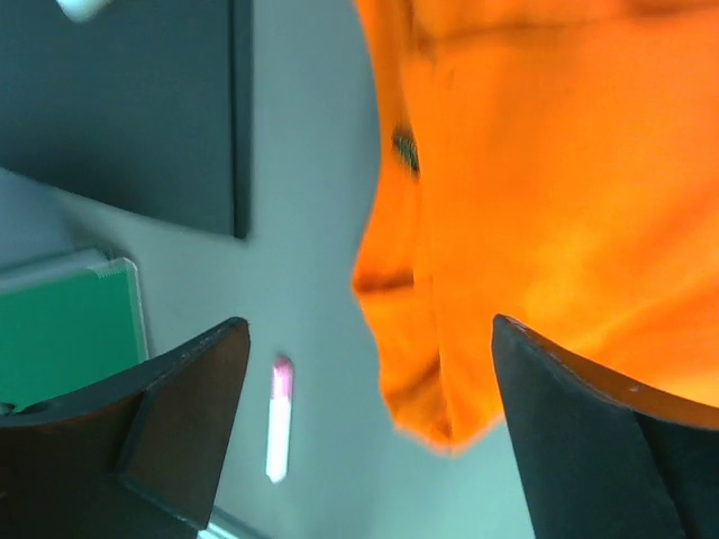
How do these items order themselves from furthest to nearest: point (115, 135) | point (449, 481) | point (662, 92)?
point (449, 481) > point (115, 135) > point (662, 92)

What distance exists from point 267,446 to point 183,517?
0.270 meters

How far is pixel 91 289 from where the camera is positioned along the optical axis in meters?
0.301

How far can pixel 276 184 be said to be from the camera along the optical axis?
237 millimetres

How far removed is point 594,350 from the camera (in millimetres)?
184

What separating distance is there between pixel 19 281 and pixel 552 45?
316 mm

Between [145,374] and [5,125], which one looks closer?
[145,374]

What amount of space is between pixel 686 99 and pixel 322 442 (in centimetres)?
28.9

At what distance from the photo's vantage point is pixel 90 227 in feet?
1.051

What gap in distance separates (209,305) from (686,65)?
28.3 cm

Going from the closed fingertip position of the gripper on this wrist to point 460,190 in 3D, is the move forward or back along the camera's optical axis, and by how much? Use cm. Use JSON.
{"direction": "forward", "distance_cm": 3.5}

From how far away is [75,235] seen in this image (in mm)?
330

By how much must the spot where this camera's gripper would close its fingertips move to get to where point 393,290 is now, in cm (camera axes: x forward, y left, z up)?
(6.9, -1.3, 0.9)

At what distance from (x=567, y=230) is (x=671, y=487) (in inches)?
5.11

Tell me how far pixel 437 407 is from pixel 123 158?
23.3cm

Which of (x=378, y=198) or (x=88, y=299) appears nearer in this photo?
(x=378, y=198)

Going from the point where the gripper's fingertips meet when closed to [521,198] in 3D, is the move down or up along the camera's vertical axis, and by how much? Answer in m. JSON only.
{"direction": "up", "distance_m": 0.048}

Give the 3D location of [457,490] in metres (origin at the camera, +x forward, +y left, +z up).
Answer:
(0.283, -0.060, -0.143)

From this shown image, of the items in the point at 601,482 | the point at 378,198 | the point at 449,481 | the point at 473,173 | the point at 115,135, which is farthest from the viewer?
the point at 449,481

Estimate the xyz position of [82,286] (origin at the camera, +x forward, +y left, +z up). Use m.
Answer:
(0.296, 0.192, -0.011)

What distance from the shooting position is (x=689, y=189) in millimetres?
151

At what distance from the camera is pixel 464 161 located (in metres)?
0.178

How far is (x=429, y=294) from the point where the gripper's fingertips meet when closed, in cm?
6.9

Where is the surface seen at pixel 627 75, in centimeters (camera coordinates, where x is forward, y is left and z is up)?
(14.4, -8.7, 6.5)

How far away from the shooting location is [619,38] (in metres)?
0.140

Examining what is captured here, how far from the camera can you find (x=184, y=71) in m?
0.224

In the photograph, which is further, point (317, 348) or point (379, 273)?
point (317, 348)
